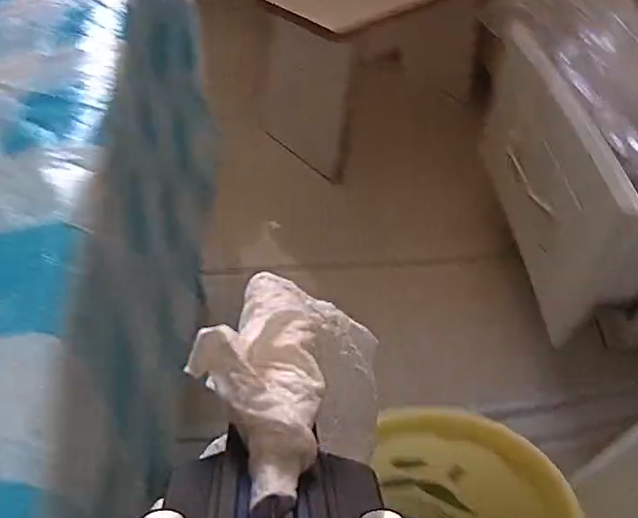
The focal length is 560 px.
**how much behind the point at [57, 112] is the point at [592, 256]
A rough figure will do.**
0.22 metres

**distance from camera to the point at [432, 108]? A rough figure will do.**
0.98 metres

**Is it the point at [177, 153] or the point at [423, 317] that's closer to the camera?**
The point at [177, 153]

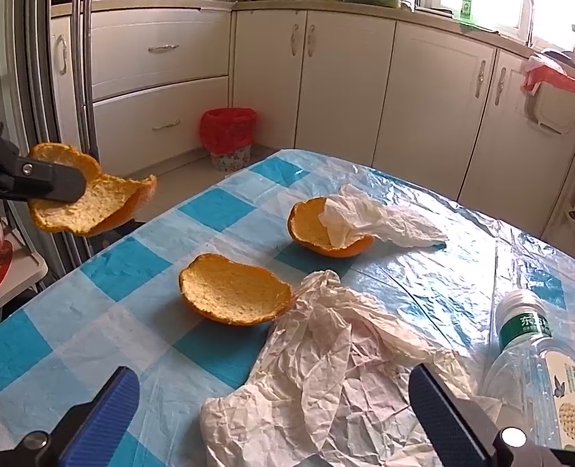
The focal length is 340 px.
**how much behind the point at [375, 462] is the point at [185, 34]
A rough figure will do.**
1.02 metres

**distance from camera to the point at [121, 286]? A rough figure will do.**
0.22 metres

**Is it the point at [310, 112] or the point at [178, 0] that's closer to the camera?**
The point at [178, 0]

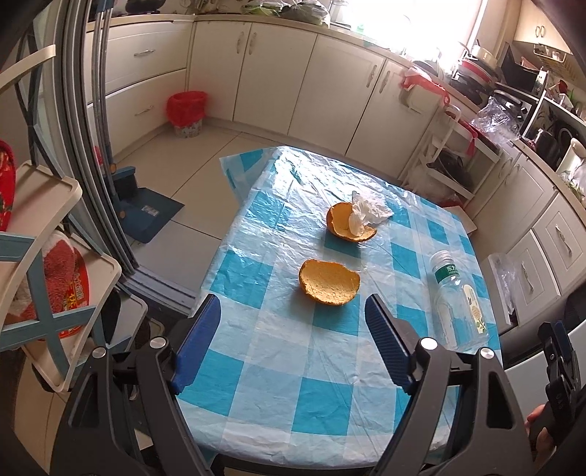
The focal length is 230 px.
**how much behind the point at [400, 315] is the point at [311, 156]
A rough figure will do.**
0.18 metres

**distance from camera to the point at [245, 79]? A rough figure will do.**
1.04 metres

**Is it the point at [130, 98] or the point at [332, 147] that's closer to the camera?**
The point at [130, 98]

